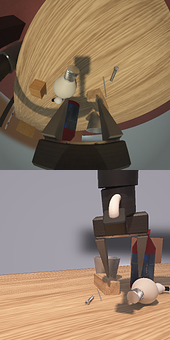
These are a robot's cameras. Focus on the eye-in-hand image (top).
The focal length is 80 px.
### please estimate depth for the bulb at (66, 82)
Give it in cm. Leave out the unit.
15.1

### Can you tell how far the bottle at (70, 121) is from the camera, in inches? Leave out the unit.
8.4

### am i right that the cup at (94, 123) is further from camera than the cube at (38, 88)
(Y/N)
Y.

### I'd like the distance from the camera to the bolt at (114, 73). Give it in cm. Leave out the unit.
16.6

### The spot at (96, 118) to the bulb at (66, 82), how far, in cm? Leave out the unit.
19.4

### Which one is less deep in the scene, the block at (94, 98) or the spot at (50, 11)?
spot at (50, 11)

